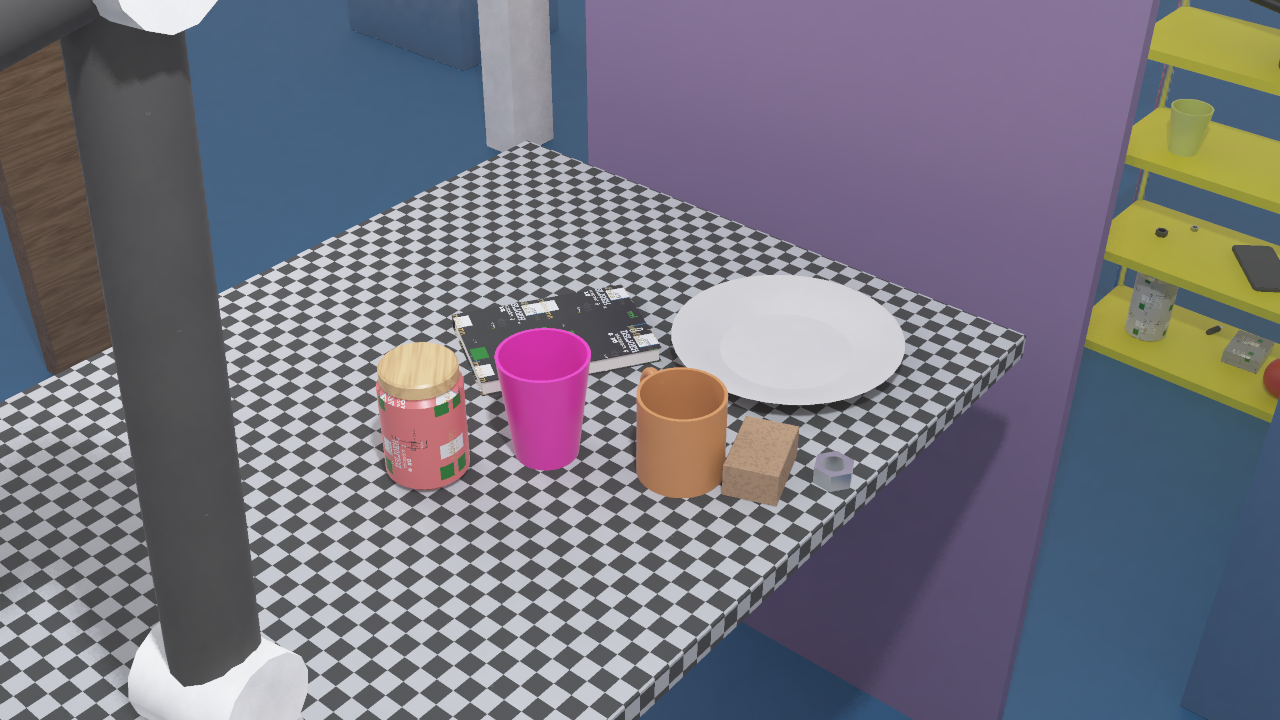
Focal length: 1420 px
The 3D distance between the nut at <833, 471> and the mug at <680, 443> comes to fourteen centimetres.
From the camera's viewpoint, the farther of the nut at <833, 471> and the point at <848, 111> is the point at <848, 111>.
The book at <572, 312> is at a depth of one hundred forty-two centimetres.
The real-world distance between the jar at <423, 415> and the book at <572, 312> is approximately twenty-nine centimetres.
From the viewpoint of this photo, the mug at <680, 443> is one hundred eighteen centimetres away.
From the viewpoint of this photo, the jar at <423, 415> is one hundred seventeen centimetres away.
